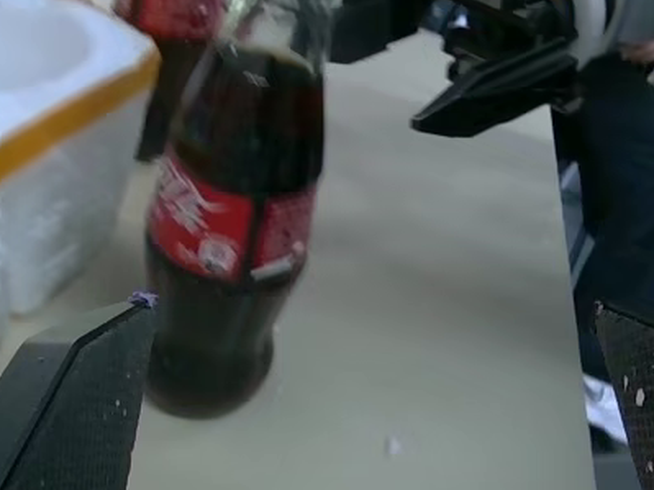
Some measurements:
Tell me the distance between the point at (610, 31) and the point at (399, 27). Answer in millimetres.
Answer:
Roughly 98 mm in a straight line.
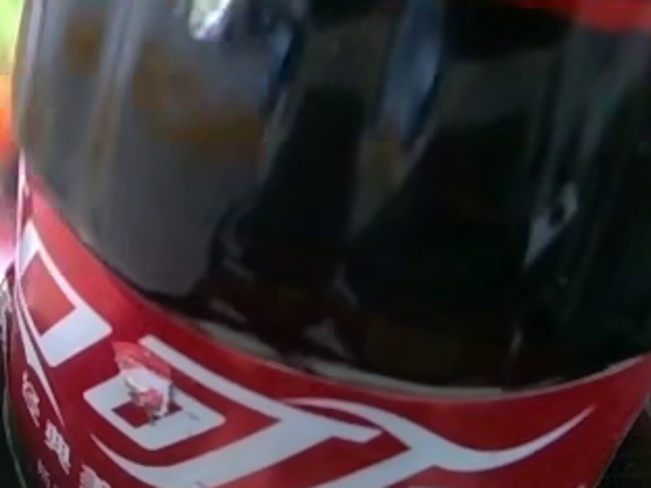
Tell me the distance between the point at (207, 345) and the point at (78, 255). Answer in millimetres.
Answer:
Roughly 11 mm in a straight line.
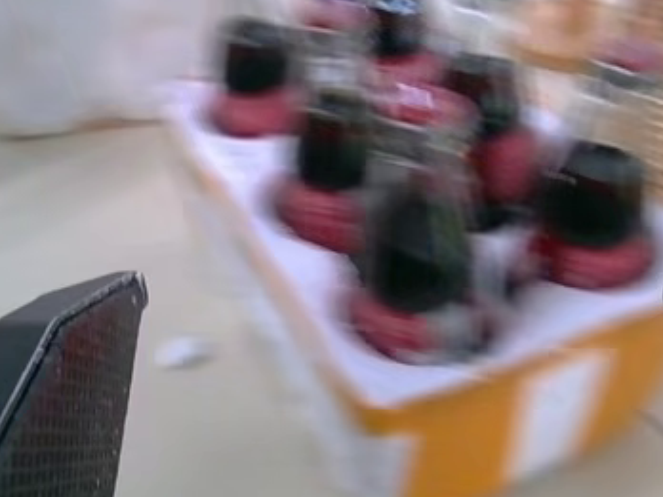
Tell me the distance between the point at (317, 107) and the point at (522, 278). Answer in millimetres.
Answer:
Roughly 102 mm in a straight line.
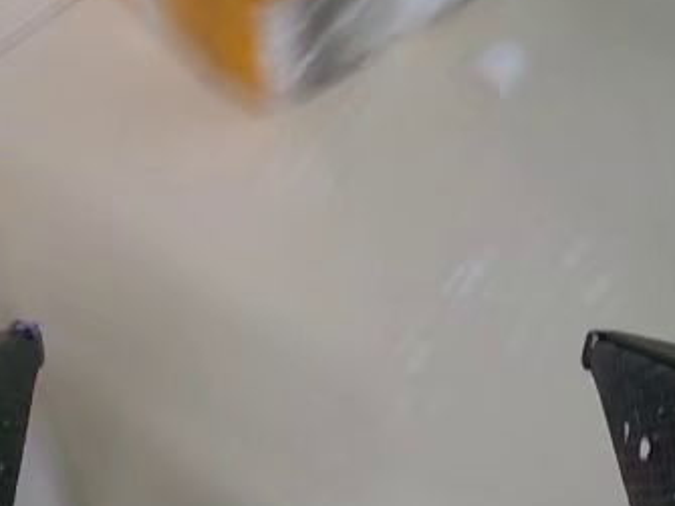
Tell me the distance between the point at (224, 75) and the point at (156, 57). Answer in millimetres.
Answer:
Roughly 36 mm in a straight line.
